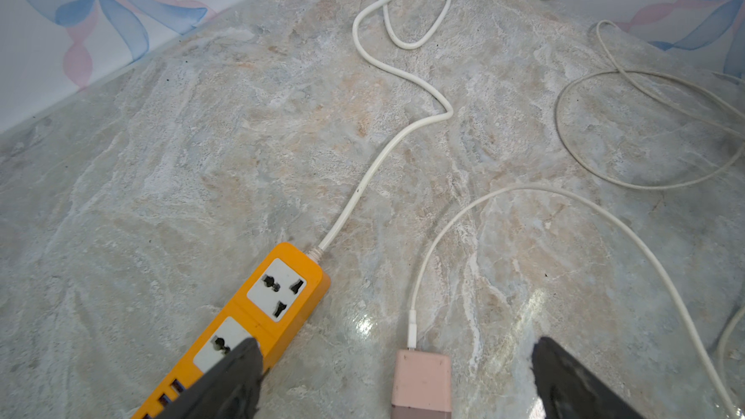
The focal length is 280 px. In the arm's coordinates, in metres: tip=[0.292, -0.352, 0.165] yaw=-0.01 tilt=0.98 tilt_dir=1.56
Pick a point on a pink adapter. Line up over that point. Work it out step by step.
Pink adapter: pixel (420, 390)
Where the gripper would land: (398, 354)
Gap right in the picture ~ 0.015 m
Gap up in the picture ~ -0.021 m
Picture right, in the arm's axes = (cos(yaw), sin(yaw)) = (cos(-0.01), sin(-0.01)) = (1.000, -0.010)
Picture up, in the arm's axes = (-sin(yaw), cos(yaw)) = (0.010, 1.000)
Move = gap right * picture right + gap up * picture up = 0.015 * (1.000, -0.010) + (-0.021) * (0.010, 1.000) = (0.015, -0.021) m
Goal = tip + move = (0.292, -0.352) + (0.015, -0.021) = (0.307, -0.373) m
Distance to move = sqrt(0.015**2 + (-0.021)**2) = 0.026 m
Lined up already (within 0.02 m)? 0.026 >= 0.02, so no
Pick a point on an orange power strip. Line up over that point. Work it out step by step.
Orange power strip: pixel (267, 311)
Where the gripper would land: (398, 354)
Gap right in the picture ~ -0.099 m
Gap up in the picture ~ 0.027 m
Picture right, in the arm's axes = (cos(yaw), sin(yaw)) = (cos(-0.01), sin(-0.01)) = (1.000, -0.010)
Picture up, in the arm's axes = (-sin(yaw), cos(yaw)) = (0.010, 1.000)
Move = gap right * picture right + gap up * picture up = -0.099 * (1.000, -0.010) + 0.027 * (0.010, 1.000) = (-0.099, 0.028) m
Goal = tip + move = (0.292, -0.352) + (-0.099, 0.028) = (0.193, -0.324) m
Distance to move = sqrt((-0.099)**2 + 0.028**2) = 0.103 m
Lined up already (within 0.02 m)? 0.103 >= 0.02, so no
